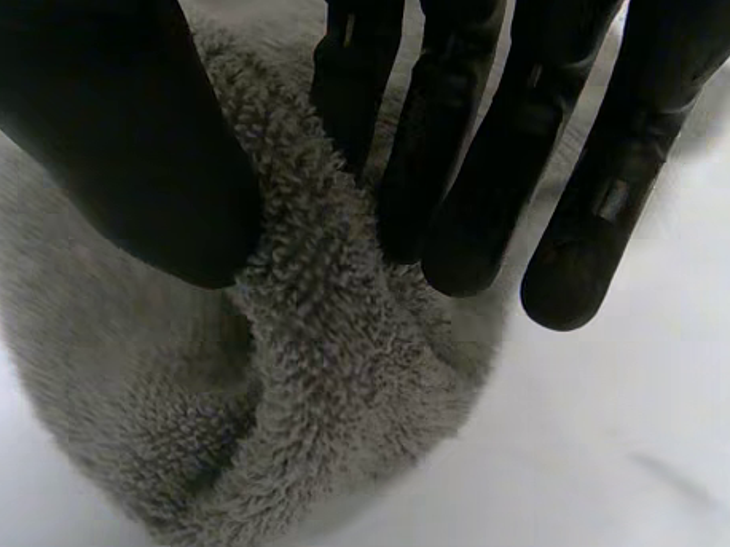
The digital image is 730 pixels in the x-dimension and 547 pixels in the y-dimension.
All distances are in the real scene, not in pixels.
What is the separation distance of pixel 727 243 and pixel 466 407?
0.223m

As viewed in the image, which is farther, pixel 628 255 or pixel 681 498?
pixel 628 255

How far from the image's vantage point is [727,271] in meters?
0.329

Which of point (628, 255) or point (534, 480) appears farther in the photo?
point (628, 255)

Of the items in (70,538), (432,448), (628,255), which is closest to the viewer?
(70,538)

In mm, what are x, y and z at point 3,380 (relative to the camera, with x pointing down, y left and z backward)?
(27, 92, -159)

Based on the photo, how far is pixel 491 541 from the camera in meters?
0.190

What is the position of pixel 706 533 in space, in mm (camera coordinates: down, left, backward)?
(97, -128, -227)

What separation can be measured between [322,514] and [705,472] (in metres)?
0.164

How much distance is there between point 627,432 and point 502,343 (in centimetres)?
6.0

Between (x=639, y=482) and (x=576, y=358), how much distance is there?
0.052 m

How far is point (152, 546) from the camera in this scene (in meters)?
0.150

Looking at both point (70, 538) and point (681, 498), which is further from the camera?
point (681, 498)

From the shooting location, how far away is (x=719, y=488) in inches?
9.55

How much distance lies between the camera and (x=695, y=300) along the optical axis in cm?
30.3

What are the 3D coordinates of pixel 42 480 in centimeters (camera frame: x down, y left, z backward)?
(5.0, 7.8, -14.9)

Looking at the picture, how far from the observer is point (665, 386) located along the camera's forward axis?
0.857ft

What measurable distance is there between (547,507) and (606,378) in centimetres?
6.8

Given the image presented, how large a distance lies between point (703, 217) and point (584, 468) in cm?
19.7

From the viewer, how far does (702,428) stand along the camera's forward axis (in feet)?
0.844

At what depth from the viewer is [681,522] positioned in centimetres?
22.5

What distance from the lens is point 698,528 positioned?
0.743 ft

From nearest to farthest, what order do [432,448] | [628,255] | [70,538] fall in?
[70,538] < [432,448] < [628,255]
